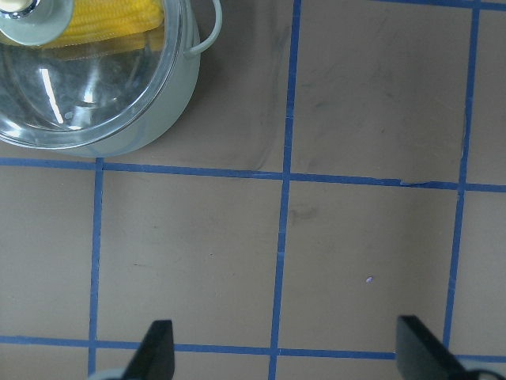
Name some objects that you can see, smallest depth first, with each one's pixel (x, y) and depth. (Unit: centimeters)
1. yellow corn cob: [92, 20], 37.2 cm
2. pot with glass lid: [80, 77], 42.2 cm

